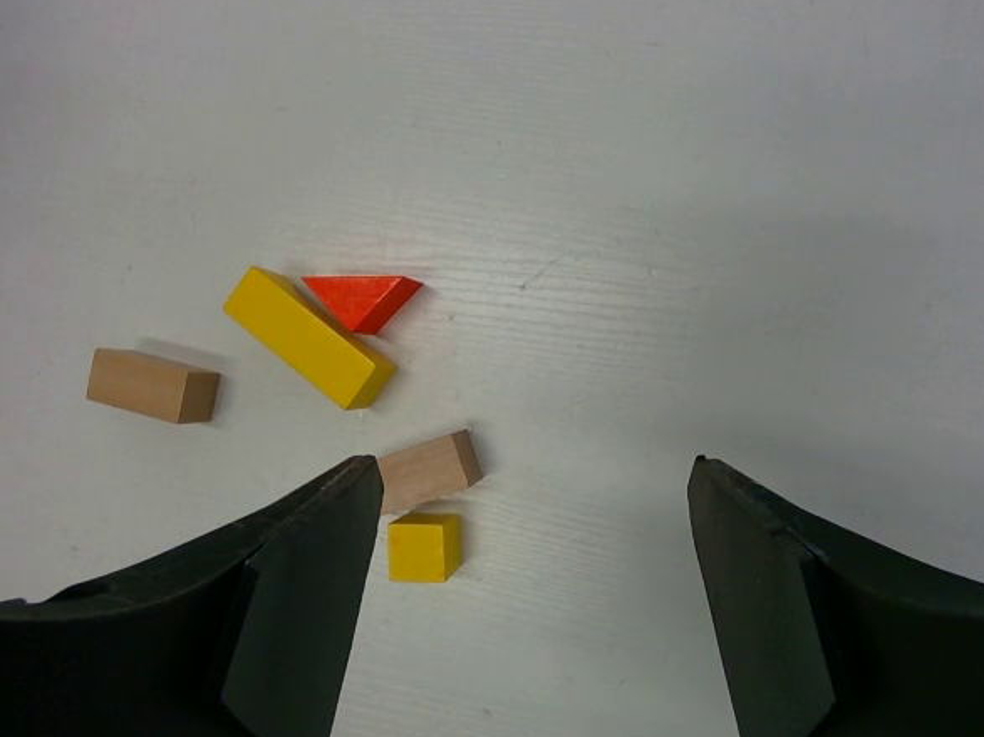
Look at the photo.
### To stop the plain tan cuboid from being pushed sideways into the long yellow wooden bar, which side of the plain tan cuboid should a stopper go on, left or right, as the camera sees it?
right

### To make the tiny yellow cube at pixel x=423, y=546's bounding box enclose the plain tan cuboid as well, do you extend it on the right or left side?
left

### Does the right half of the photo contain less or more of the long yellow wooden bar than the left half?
less

